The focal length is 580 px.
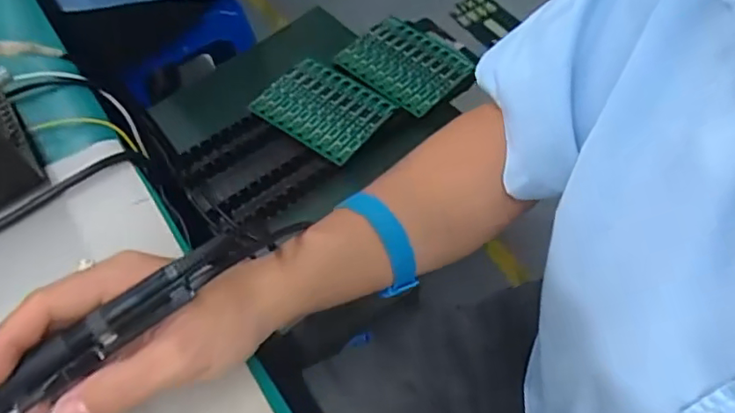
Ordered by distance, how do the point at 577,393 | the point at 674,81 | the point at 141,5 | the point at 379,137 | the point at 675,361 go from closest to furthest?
the point at 674,81
the point at 675,361
the point at 577,393
the point at 379,137
the point at 141,5

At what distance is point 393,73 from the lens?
80.1 centimetres

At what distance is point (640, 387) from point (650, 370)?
0.049 ft

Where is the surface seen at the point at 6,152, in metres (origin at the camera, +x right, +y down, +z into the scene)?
(-0.237, -0.035, 0.381)

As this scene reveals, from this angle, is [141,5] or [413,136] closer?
[413,136]

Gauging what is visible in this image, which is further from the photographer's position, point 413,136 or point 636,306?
point 413,136

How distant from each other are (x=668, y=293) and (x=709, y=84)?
4.11 inches

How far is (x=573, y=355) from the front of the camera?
37.4cm

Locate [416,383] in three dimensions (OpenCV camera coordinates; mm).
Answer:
(45, 162, 531)

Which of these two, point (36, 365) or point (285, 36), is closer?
point (36, 365)

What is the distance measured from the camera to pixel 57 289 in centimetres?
27.6

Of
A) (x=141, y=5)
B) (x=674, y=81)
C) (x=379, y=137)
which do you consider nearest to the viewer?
(x=674, y=81)

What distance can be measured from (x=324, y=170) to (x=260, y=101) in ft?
0.462

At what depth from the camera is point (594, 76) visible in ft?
1.083

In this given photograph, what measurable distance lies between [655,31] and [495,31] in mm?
1456

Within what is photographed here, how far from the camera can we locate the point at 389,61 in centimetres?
81.3

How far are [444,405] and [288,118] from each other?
41.8cm

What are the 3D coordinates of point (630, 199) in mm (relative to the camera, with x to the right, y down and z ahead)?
(132, -3, 292)

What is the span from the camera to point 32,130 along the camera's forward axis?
0.449m

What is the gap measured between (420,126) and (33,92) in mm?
455

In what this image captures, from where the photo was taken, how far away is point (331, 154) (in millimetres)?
730

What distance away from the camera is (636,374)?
0.324 meters

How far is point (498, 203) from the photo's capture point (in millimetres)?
417
